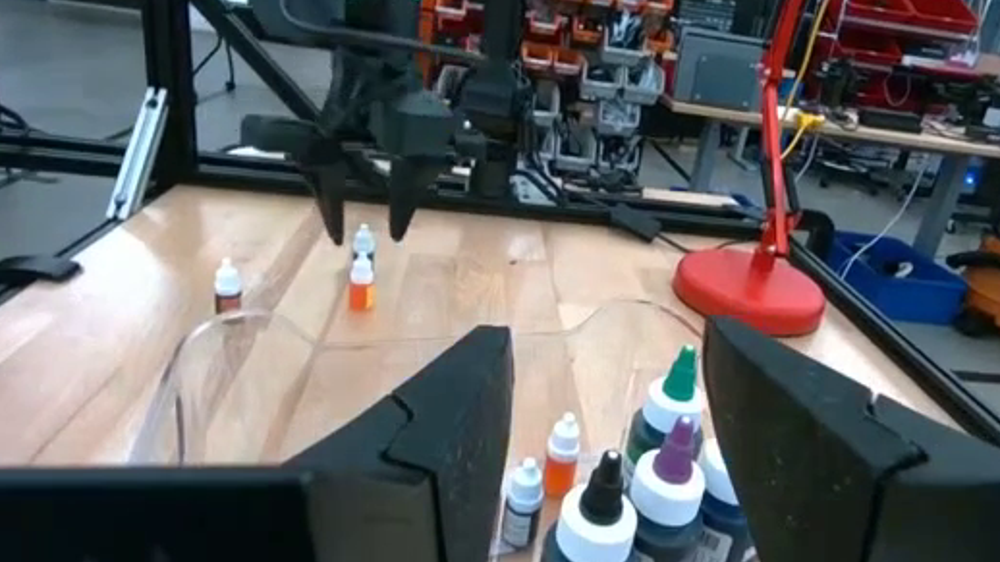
<question>Is the gap between the fingertips and the white cap at (527, 477) smaller than 0.4 m? Return a boolean.</question>
<answer>true</answer>
